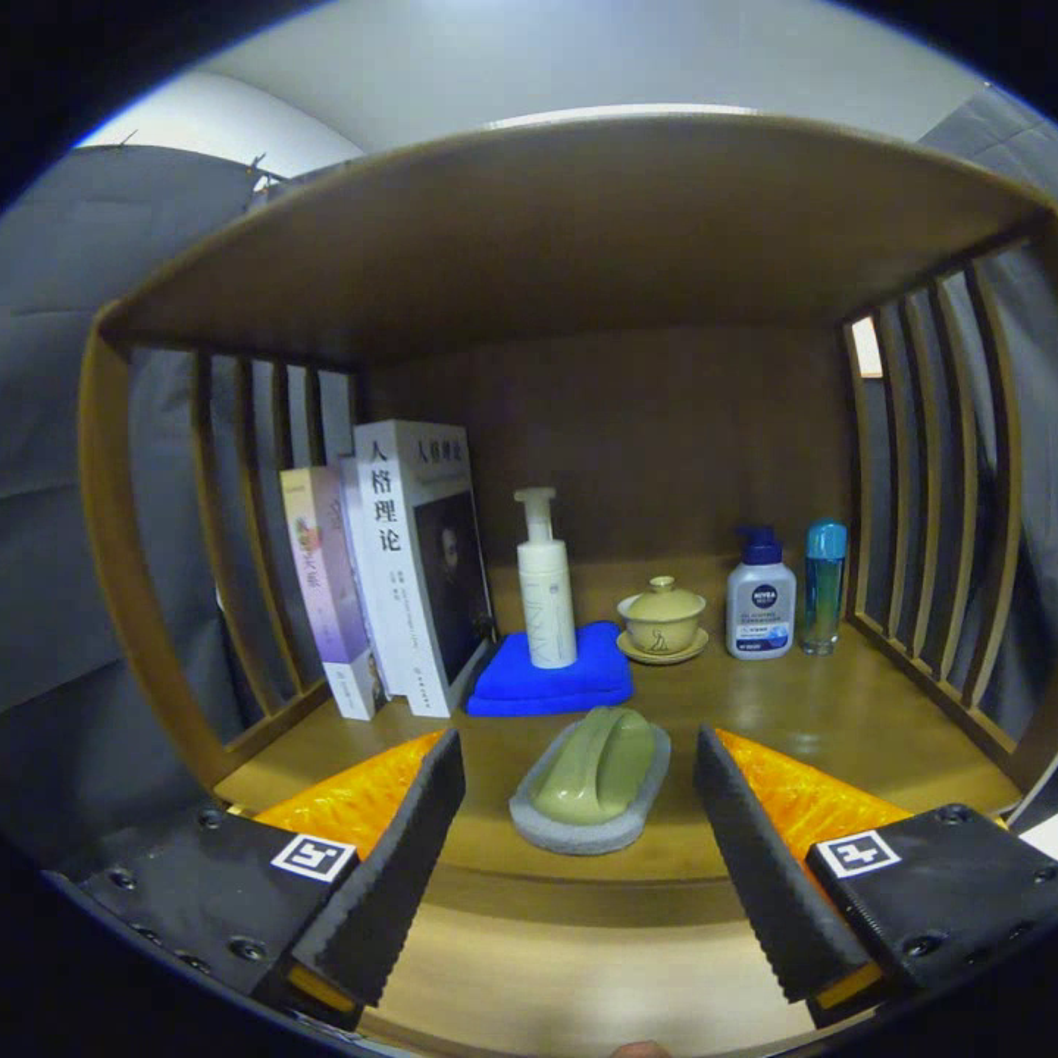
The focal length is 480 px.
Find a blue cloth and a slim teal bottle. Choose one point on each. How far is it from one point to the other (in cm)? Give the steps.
Blue cloth: pixel (519, 688), depth ≈ 36.5 cm
Slim teal bottle: pixel (826, 548), depth ≈ 37.6 cm
Difference across the image ≈ 28.8 cm
Depth difference = 37.6 − 36.5 = 1.1 cm
Total distance = √(difference across the image² + depth difference²) = √(28.8² + 1.1²) = 28.8 cm
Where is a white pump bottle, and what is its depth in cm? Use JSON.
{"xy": [545, 553], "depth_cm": 39.7}
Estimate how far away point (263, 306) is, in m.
0.22
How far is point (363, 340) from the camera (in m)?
0.36
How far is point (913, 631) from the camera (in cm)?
32.7
